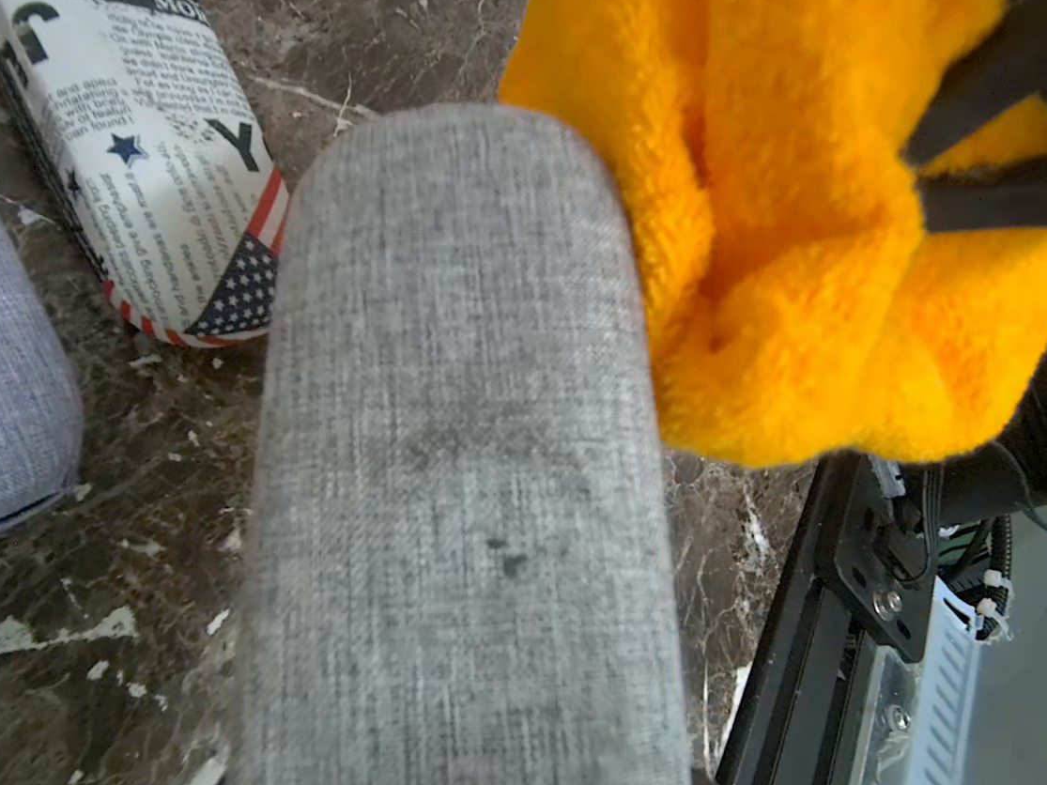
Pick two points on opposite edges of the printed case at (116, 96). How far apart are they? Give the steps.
True size ≈ 6.3 cm
Edge pixels: (26, 141), (221, 45)
Size in pixels = √((221 − 26)² + (141 − 45)²) = 217 px
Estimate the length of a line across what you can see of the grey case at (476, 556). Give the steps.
True size ≈ 5.7 cm
Edge pixels: (244, 556), (671, 556)
Size in pixels = 671 − 244 = 427 px
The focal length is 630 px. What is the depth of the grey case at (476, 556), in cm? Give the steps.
Distance from the camera = focal length × true size / size in pixels = 630 × 5.7 / 427 = 8.4 cm
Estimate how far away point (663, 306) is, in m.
0.10
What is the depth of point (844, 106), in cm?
9.2
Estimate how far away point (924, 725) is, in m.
0.30
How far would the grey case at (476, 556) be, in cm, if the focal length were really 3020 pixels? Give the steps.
Distance from the camera = focal length × true size / size in pixels = 3020 × 5.7 / 427 = 40.3 cm
